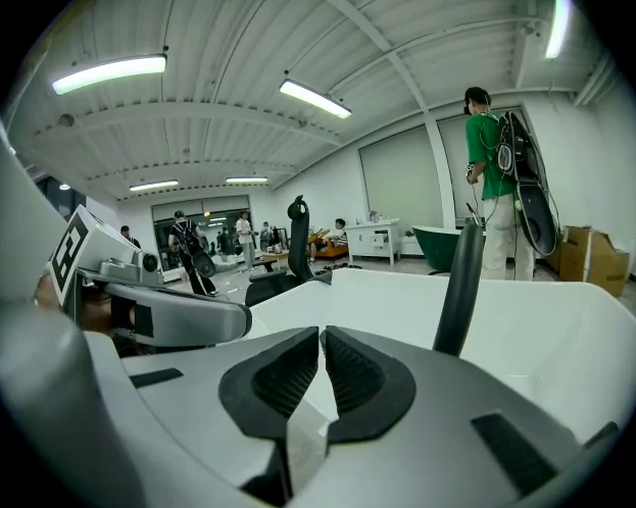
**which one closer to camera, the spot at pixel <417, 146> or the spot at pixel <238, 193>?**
Pretty sure it's the spot at pixel <417, 146>.

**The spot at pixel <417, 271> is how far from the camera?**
About 2.20 meters from the camera.

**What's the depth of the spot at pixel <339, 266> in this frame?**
Approximately 2.63 meters.

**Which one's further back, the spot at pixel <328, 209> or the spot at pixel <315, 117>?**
The spot at pixel <328, 209>.

